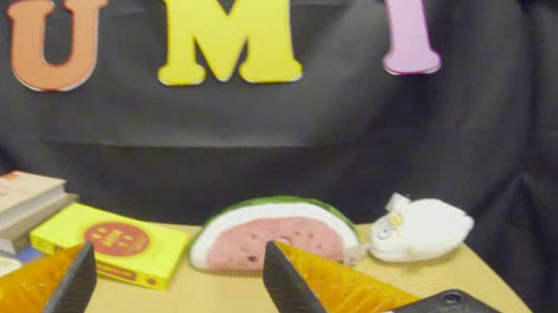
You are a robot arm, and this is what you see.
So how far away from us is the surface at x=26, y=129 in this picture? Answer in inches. About 31.5 in.
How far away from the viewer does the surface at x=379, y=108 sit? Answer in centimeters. About 85.9 cm.
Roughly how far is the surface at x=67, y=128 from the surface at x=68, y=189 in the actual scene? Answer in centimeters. About 20.8 cm.
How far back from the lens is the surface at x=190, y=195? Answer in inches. About 34.5 in.
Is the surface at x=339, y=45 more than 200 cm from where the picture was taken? No.
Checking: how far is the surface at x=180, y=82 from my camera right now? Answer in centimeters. About 81.2 cm.
